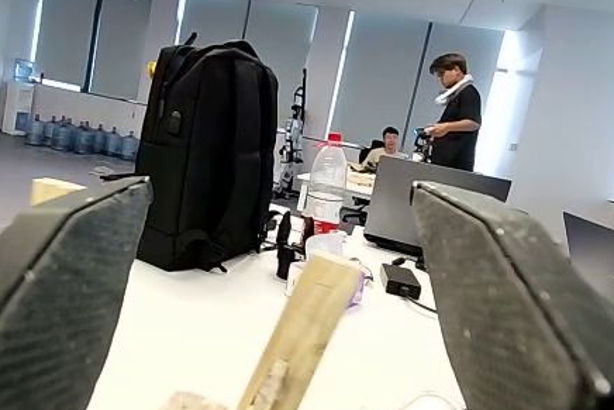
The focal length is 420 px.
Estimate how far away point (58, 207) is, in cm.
7.2
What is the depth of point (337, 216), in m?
0.927
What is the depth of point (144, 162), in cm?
78.0
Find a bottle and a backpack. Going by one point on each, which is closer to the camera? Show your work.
Bottle: at (330, 164), depth ≈ 93.0 cm
Backpack: at (209, 131), depth ≈ 75.1 cm
Comparison: 75.1 < 93.0
Answer: backpack
